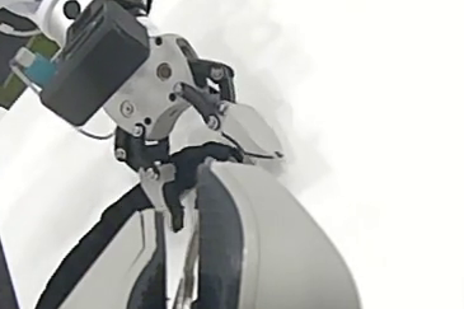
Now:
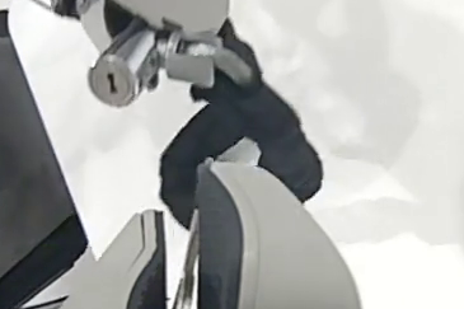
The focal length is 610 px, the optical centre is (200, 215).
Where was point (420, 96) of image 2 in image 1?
[334, 239]
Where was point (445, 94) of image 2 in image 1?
[356, 238]
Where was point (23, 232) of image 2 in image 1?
out of view
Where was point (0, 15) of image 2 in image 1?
out of view
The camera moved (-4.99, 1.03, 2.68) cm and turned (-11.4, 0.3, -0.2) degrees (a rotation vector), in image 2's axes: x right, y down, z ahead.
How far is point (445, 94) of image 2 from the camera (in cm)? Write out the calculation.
Match in image 1: (356, 238)
Lens distortion: too large to triangulate
Depth by eye ~ 36.3 cm
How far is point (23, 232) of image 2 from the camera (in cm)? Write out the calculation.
Match in image 1: out of view, so can't triangulate
Depth by eye ~ 75.9 cm
